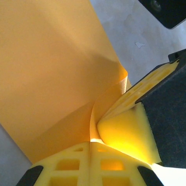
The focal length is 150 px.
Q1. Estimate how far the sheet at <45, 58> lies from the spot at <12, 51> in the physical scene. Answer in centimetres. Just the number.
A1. 1.8

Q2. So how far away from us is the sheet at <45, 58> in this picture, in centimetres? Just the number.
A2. 9.0

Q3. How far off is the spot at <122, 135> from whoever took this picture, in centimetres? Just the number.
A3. 8.8

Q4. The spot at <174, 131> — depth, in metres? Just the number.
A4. 0.075

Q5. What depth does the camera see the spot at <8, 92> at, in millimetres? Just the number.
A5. 75

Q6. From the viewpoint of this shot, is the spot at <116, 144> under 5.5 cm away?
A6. No

